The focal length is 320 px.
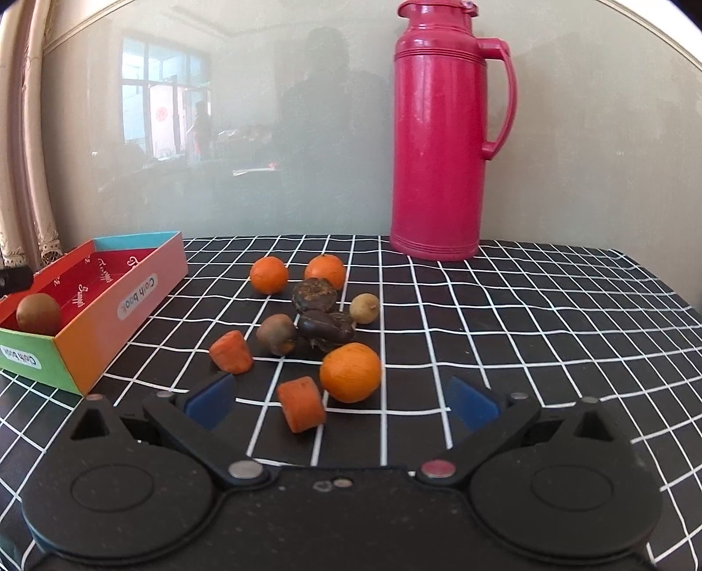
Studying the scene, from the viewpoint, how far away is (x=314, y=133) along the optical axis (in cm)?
47.0

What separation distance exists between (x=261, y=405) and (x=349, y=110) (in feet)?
1.453

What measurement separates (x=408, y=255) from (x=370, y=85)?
275 millimetres

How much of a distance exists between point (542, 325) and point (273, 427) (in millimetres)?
259

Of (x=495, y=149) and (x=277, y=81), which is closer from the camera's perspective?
(x=495, y=149)

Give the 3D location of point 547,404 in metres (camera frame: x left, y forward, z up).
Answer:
(-0.144, 0.190, -0.075)

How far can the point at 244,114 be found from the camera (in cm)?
45.9

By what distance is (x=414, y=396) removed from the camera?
210 mm

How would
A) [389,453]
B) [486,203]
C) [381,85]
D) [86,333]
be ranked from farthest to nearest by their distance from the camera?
[486,203] → [381,85] → [86,333] → [389,453]

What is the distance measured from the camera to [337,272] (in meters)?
0.326

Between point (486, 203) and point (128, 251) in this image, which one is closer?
point (128, 251)

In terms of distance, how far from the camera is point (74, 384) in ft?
0.598

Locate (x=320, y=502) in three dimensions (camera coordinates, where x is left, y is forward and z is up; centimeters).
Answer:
(0.4, 4.8, -3.5)

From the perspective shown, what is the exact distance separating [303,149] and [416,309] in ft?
1.094

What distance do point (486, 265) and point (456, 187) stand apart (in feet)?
0.360

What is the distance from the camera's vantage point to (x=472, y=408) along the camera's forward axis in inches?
4.07

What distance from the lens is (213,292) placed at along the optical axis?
0.345m

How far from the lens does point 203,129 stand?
47.3 cm

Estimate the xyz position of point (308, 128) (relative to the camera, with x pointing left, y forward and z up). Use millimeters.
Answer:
(57, 467, 269)

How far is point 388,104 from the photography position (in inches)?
17.28

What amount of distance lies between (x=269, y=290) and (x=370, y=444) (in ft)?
0.657

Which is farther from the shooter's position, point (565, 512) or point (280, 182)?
point (280, 182)

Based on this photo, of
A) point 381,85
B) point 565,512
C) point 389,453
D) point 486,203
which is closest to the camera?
point 565,512
